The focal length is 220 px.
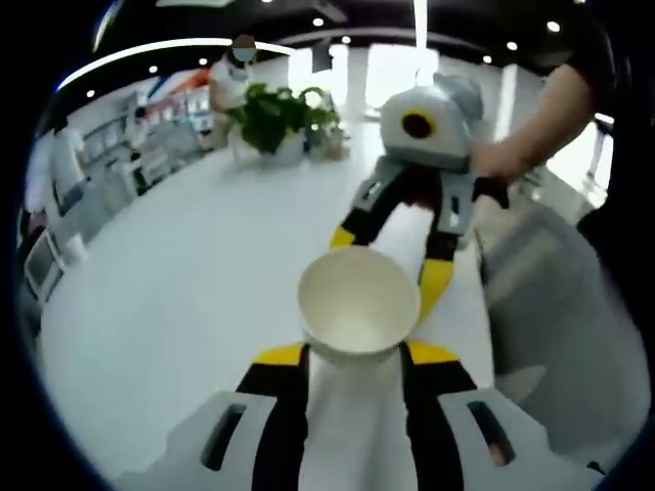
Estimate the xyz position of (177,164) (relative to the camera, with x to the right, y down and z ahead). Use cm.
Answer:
(-159.5, -81.3, 142.2)

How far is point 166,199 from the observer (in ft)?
1.731

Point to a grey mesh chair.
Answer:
[543,307]

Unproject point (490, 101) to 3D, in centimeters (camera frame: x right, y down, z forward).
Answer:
(308.1, -328.4, 315.5)

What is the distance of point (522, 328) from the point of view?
219mm

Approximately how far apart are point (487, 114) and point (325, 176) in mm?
4989

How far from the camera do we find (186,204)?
1.607ft

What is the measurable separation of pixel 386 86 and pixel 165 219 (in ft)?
16.700

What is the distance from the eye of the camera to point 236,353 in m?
0.207

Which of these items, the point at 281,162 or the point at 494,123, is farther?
the point at 494,123

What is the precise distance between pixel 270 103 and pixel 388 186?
560 mm

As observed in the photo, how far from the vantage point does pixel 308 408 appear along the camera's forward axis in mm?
169

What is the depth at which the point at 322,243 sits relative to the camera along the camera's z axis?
36.1cm

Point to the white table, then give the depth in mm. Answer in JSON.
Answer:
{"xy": [185, 276], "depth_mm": 288}

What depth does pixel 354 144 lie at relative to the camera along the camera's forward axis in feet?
3.089

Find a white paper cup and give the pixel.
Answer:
(358, 302)

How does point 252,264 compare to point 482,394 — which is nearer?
point 482,394

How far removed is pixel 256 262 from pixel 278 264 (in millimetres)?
39

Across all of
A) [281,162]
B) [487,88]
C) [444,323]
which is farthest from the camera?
[487,88]

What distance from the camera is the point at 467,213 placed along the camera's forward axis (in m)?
0.149

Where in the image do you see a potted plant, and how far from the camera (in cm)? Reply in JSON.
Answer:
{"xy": [274, 118], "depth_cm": 53.3}
